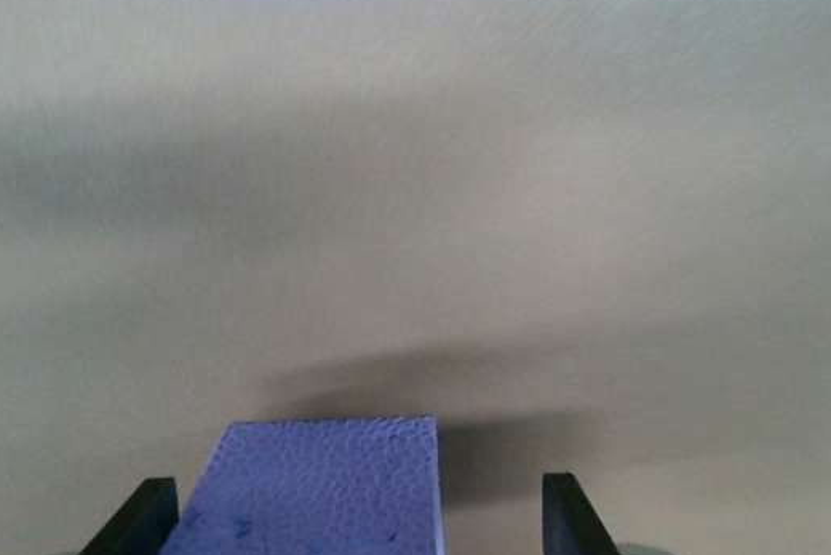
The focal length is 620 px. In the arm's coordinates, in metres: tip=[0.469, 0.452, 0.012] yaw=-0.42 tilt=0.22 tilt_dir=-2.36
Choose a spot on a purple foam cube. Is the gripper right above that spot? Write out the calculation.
Purple foam cube: at (301, 522)
Spot straight below the gripper: (370, 447)
Gap right in the image ≈ -0.010 m
Gap up in the image ≈ 0.011 m, ignoring height (the point only appears below the landing spot because of the viewpoint)
Image right, in the arm's axes = (cos(yaw), sin(yaw)) = (cos(-0.42), sin(-0.42)) = (0.913, -0.408)
Image up, in the arm's axes = (-sin(yaw), cos(yaw)) = (0.408, 0.913)
Move = gap right × image right + gap up × image up = -0.010 × (0.913, -0.408) + 0.011 × (0.408, 0.913) = (-0.005, 0.014) m
Goal = tip + move = (0.469, 0.452) + (-0.005, 0.014) = (0.464, 0.466) m
Length of the move = √((-0.005)² + 0.014²) = 0.015 m
Lined up (within 0.02 m)? 0.015 < 0.02, so yes
